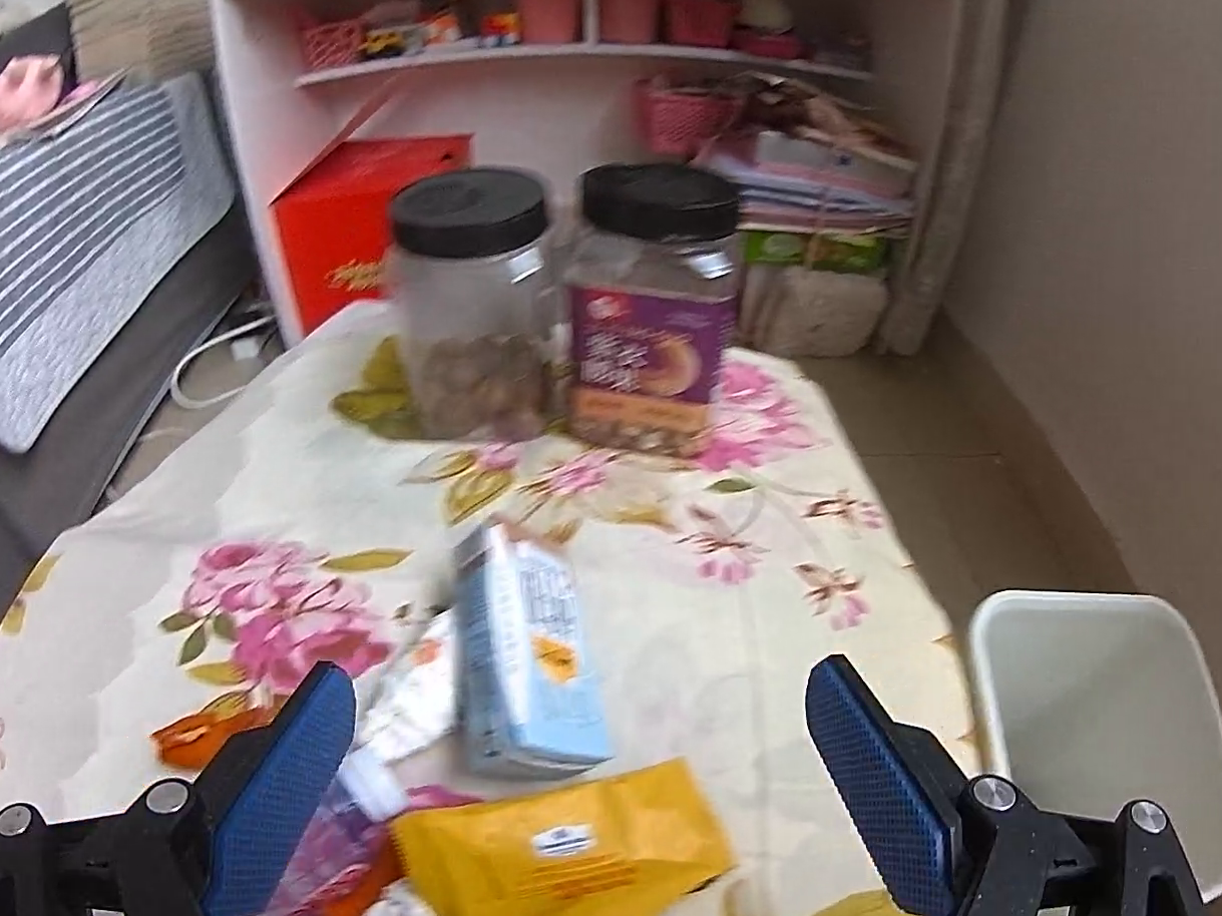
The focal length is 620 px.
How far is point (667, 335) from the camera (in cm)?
33.0
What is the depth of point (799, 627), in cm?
30.5
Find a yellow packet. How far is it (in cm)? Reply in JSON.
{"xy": [563, 852], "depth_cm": 21.2}
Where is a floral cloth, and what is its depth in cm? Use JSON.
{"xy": [273, 481], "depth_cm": 39.1}
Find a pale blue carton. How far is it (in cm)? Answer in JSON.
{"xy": [523, 661], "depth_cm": 24.4}
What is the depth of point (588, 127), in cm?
103.5
